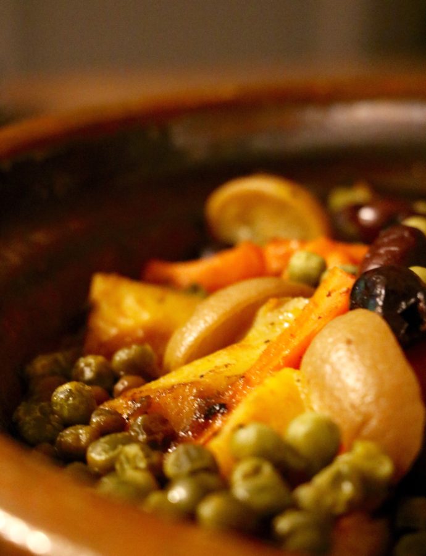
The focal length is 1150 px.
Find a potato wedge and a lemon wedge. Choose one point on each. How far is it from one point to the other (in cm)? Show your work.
Potato wedge: at (208, 375), depth ≈ 22.8 cm
Lemon wedge: at (264, 210), depth ≈ 32.6 cm
Offset across the image ≈ 4.1 cm
Depth offset = 32.6 - 22.8 = 9.8 cm
Total distance = √(offset across the image² + depth offset²) = √(4.1² + 9.8²) = 10.6 cm
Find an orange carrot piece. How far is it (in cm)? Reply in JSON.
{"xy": [291, 340], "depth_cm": 22.5}
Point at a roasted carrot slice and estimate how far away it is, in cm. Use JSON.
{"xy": [210, 269], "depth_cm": 29.8}
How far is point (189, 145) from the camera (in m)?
0.357
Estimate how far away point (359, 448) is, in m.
0.195
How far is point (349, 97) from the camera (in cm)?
37.3
